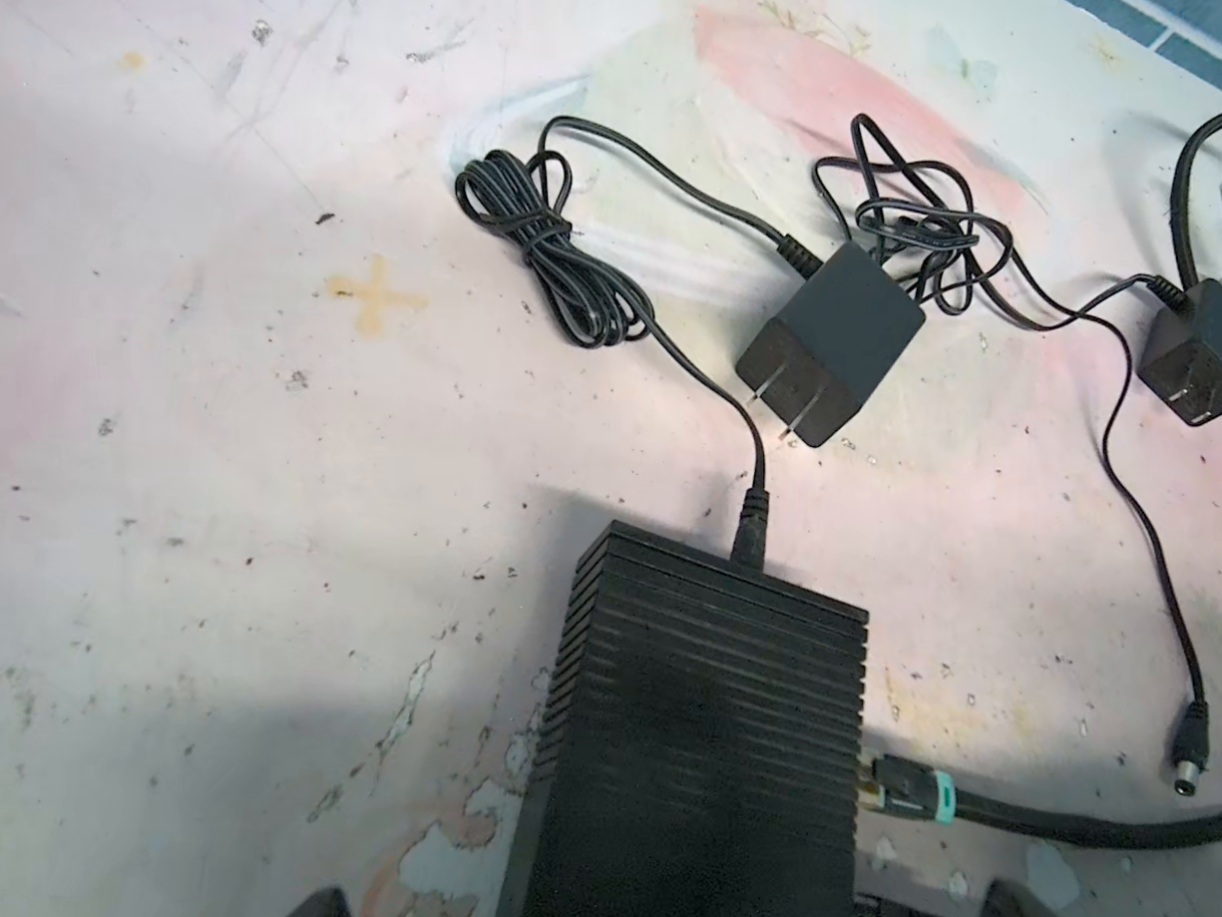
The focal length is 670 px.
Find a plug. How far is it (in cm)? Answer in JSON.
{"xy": [816, 363], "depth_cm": 18.7}
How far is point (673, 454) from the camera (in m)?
0.188
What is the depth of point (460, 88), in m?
0.208
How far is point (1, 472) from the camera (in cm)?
13.0
